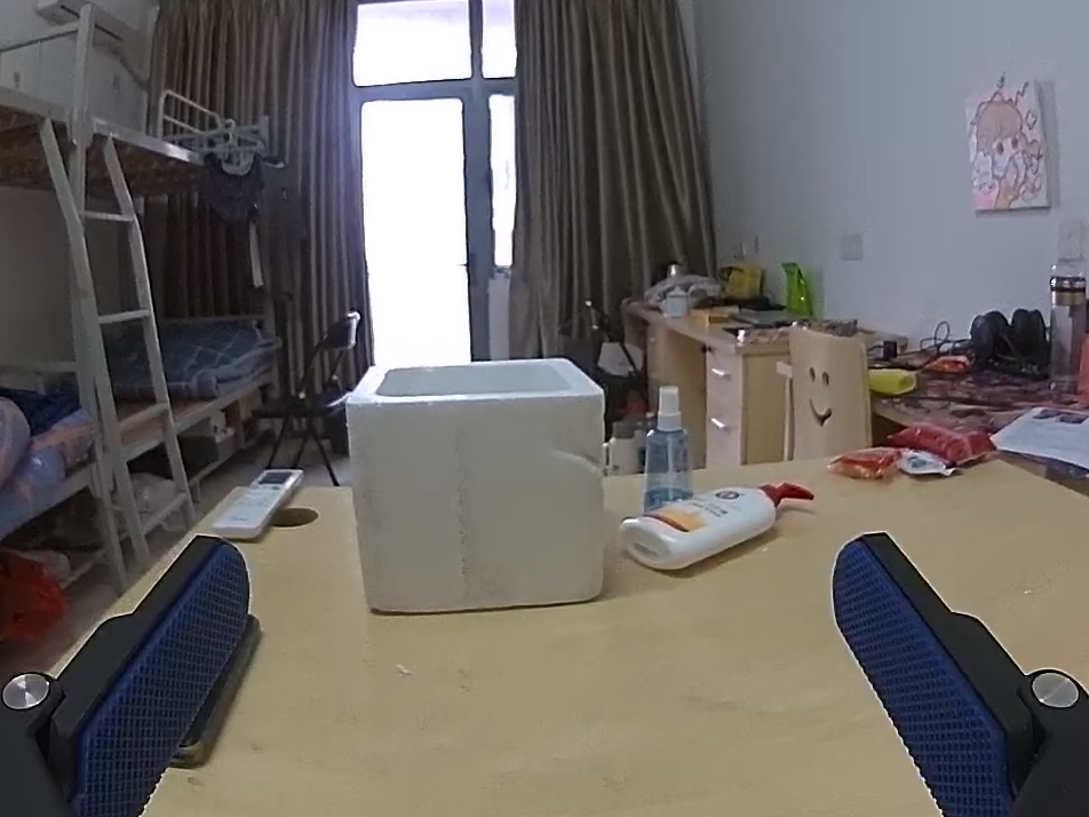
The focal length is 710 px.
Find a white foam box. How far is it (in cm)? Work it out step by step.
Pixel: (476, 482)
Edges: (352, 493), (602, 479)
Apparent size = √((602 − 352)² + (493 − 479)²) = 250 px
Actual size ≈ 17.4 cm
Distance from the camera = focal length × actual size ÷ apparent size = 710 × 17.4 ÷ 250 = 49.4 cm
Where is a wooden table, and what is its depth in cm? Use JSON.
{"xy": [591, 727], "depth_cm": 34.5}
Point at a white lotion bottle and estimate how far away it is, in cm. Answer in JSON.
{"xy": [707, 522], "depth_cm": 55.8}
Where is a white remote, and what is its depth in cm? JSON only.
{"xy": [259, 502], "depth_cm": 67.0}
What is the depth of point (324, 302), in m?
3.868
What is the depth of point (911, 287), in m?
1.927
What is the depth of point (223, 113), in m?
3.741
